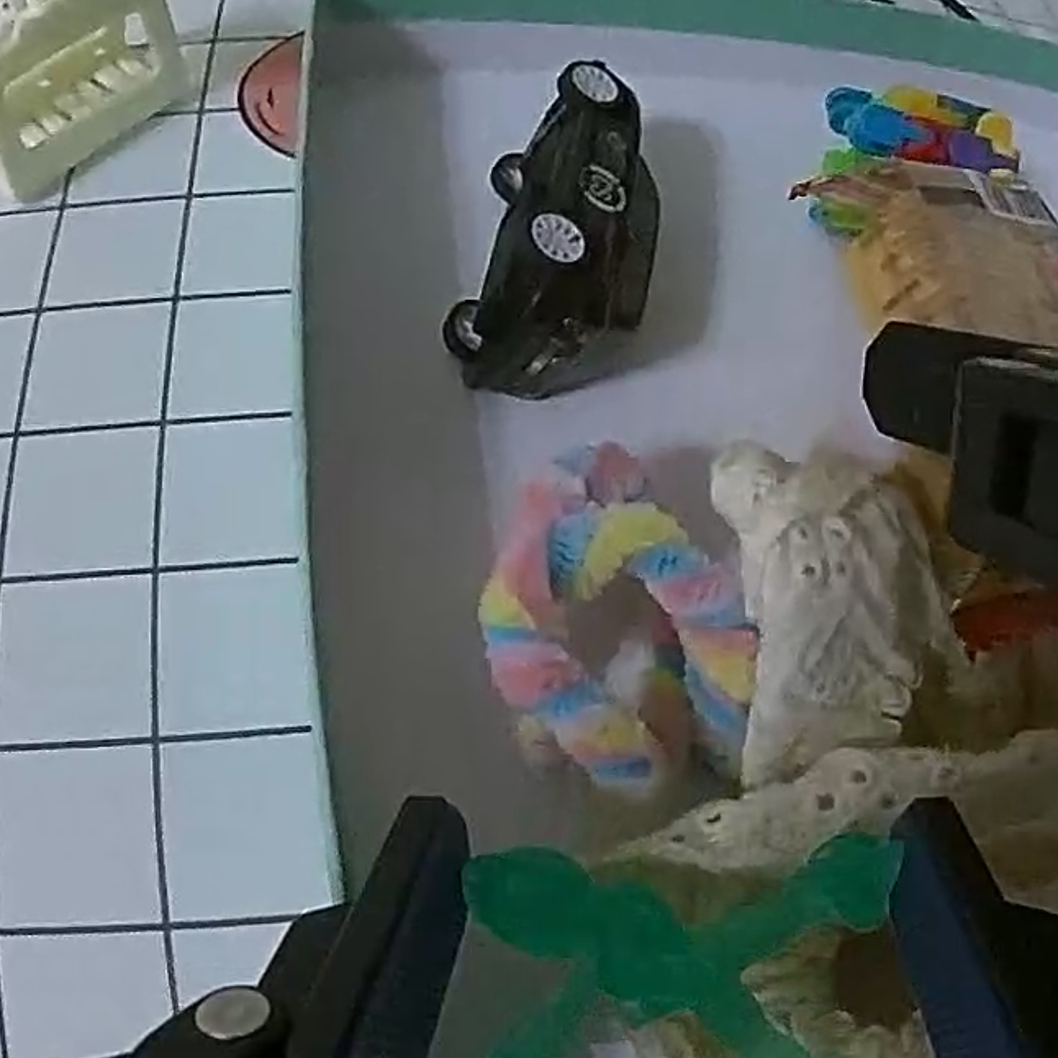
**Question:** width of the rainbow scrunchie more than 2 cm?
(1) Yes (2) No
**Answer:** 1

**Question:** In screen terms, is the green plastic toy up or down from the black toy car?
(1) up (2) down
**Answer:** 2

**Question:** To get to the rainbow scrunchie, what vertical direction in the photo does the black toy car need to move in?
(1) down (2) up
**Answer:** 1

